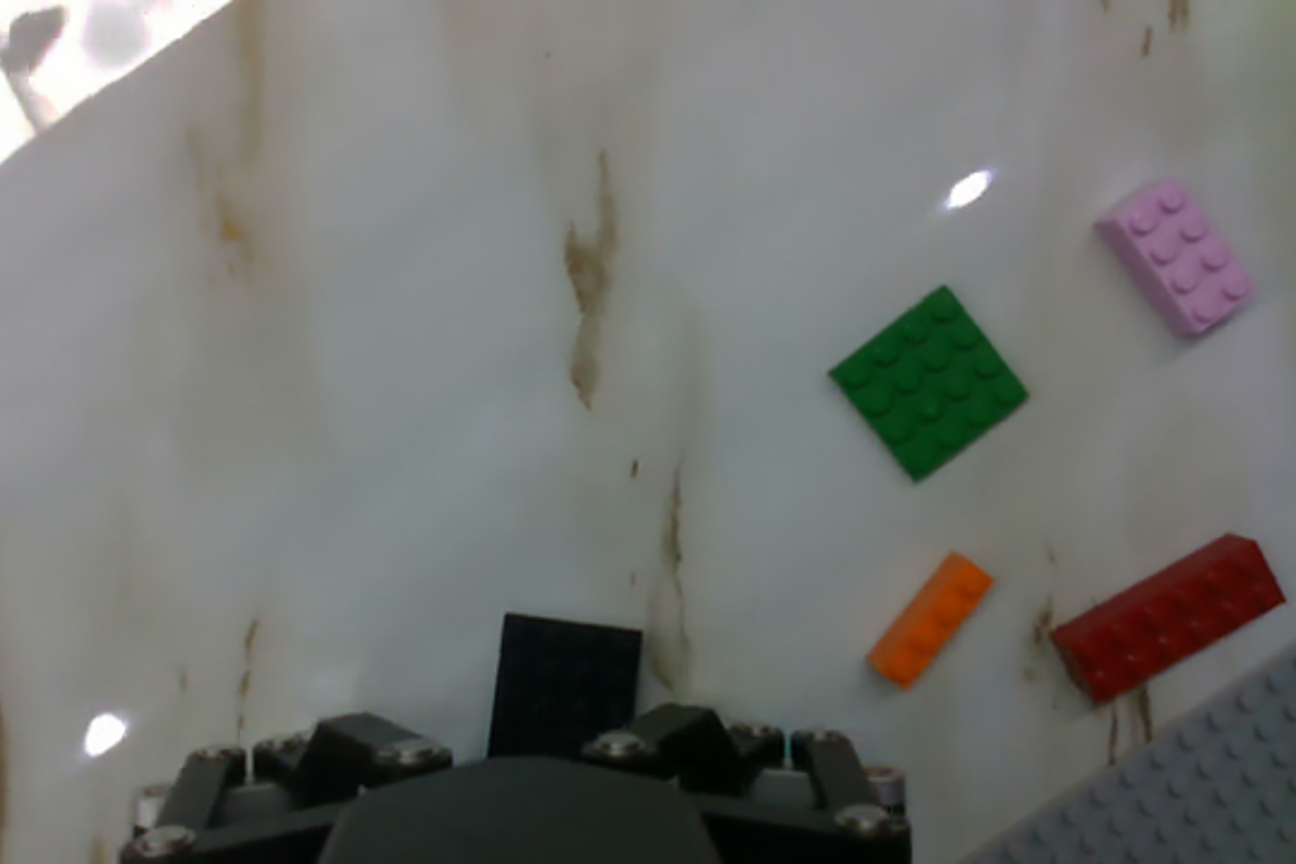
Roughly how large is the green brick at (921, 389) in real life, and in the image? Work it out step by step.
True size ≈ 3.2 cm
Edge pixels: (871, 428), (988, 340)
Size in the image = √((988 − 871)² + (428 − 340)²) = 146 px
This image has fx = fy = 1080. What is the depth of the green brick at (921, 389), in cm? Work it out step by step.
Distance = focal length × true size / size in the image = 1080 × 3.2 / 146 = 23.7 cm
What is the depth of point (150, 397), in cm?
24.5
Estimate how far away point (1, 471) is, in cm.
24.6
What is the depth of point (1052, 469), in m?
0.25
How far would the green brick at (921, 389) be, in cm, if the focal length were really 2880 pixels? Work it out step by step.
Distance = focal length × true size / size in the image = 2880 × 3.2 / 146 = 63.1 cm
